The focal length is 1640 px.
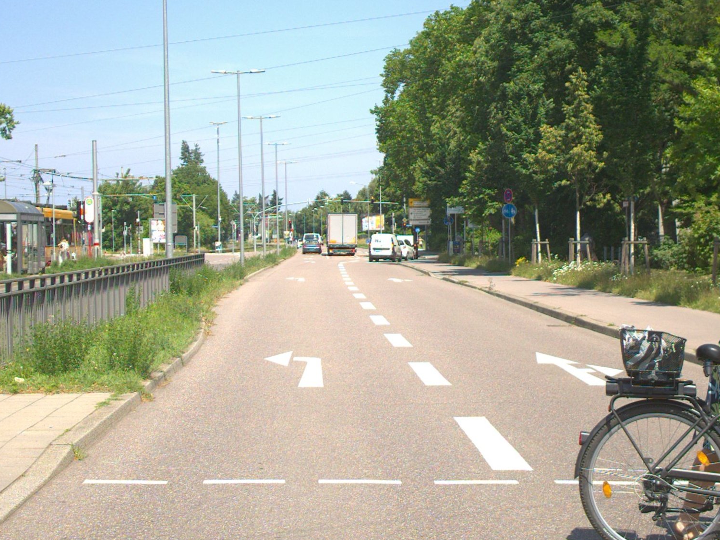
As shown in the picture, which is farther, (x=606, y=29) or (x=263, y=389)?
(x=606, y=29)

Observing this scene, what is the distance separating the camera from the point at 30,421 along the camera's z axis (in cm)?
1238

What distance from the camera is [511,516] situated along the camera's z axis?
8.91 meters

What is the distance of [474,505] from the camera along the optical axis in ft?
30.5

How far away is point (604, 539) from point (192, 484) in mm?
3169

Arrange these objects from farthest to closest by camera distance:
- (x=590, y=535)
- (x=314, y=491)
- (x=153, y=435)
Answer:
1. (x=153, y=435)
2. (x=314, y=491)
3. (x=590, y=535)

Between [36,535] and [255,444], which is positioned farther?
[255,444]

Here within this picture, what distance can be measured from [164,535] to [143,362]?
296 inches

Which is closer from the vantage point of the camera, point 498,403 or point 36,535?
point 36,535

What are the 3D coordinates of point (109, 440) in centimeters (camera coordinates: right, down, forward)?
(-181, 123, 1187)

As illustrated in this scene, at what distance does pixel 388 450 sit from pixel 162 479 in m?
2.05

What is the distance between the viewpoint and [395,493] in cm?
962

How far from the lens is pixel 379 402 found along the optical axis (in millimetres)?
14857

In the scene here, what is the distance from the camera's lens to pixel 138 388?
579 inches

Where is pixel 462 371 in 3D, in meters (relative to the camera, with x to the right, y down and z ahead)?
(1.15, 1.12, 18.36)

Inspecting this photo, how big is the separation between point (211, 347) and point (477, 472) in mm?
11336

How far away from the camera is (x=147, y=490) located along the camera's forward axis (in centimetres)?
974

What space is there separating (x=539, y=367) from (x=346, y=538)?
429 inches

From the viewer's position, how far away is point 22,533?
8.30 meters

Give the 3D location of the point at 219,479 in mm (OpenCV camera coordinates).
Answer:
(-870, 1290, 10189)

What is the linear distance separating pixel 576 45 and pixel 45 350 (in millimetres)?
45013

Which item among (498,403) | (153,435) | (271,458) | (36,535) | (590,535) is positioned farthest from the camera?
(498,403)

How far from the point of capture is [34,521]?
864 centimetres
